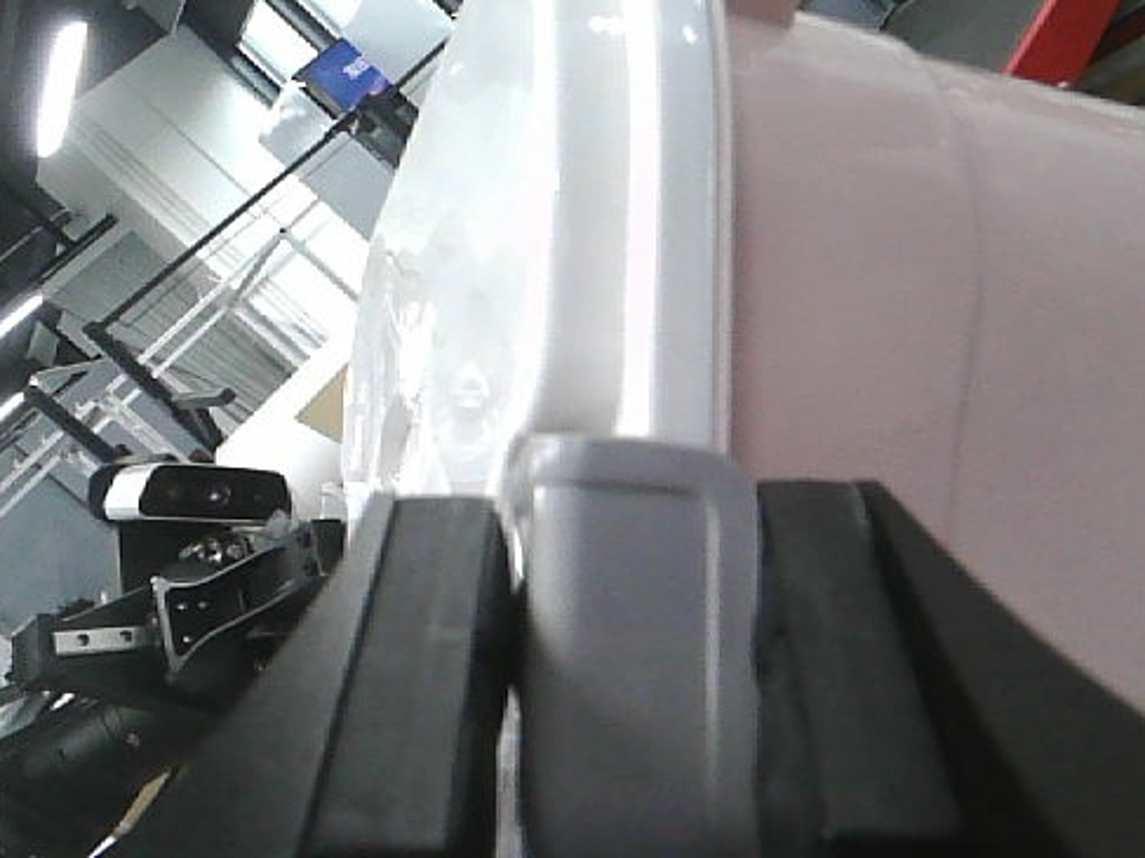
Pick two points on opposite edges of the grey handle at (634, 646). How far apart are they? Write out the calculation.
True span ≈ 1.9 cm
Opposite edges: (523, 646), (753, 646)
Span in pixels = 753 - 523 = 230 px
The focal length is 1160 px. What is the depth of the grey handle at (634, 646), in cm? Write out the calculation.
Distance = focal length · true span / span in pixels = 1160 · 1.9 / 230 = 9.6 cm
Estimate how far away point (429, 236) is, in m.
0.194
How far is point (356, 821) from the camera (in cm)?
7.0
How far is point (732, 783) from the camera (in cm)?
9.4
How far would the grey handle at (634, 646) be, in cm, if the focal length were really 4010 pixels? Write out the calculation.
Distance = focal length · true span / span in pixels = 4010 · 1.9 / 230 = 33.1 cm
